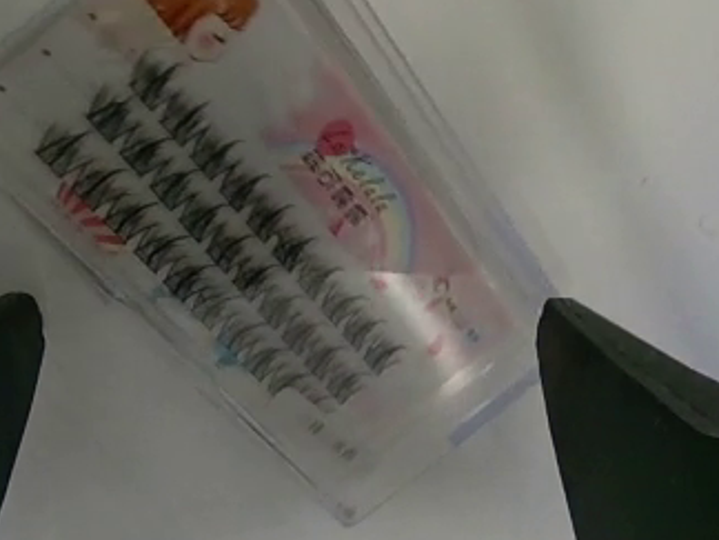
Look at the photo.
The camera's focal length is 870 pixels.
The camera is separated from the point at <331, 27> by 14.2 centimetres.
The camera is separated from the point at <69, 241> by 14.4 centimetres.
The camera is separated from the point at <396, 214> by 16.4 centimetres.
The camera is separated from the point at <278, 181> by 15.2 centimetres.
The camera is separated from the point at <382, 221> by 16.4 centimetres.
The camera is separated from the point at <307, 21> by 14.1 centimetres.
